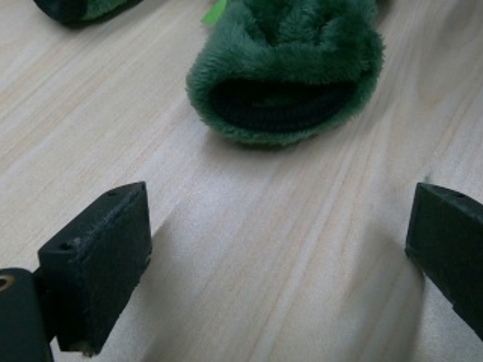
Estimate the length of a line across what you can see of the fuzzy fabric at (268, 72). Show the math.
Actual size ≈ 6.1 cm
Opposite edges: (189, 72), (378, 72)
Apparent size = 378 - 189 = 189 px
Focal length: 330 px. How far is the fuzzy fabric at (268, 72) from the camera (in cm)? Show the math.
Distance = focal length * actual size / apparent size = 330 * 6.1 / 189 = 10.7 cm
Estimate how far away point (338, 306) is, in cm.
9.5
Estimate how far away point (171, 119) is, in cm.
12.6
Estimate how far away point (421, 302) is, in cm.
9.6
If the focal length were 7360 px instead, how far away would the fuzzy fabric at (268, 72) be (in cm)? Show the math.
Distance = focal length * actual size / apparent size = 7360 * 6.1 / 189 = 237.5 cm
